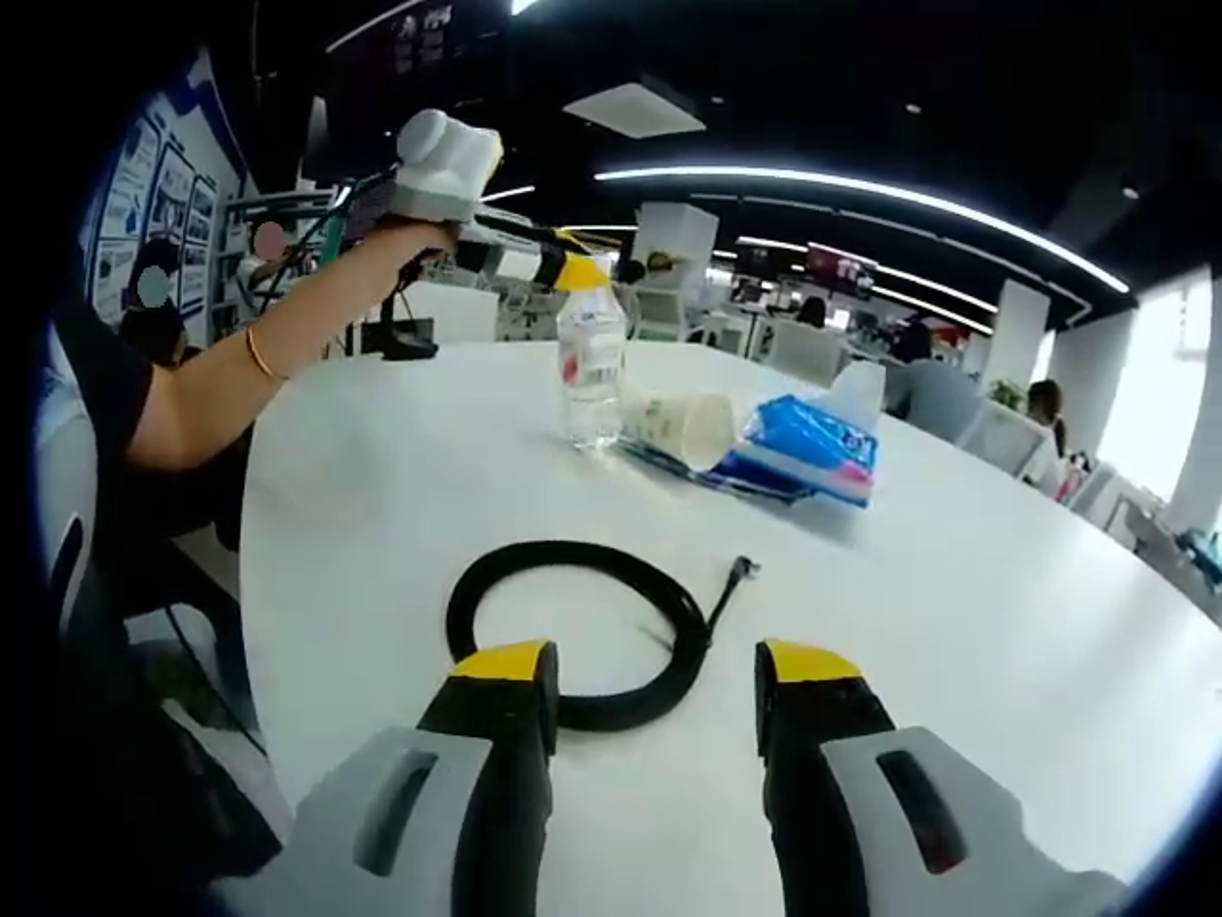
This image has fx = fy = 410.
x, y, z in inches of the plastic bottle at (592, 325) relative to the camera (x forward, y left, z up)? 12.3, 1.7, 4.5
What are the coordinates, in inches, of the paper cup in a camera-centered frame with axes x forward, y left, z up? 13.8, -1.5, 1.3
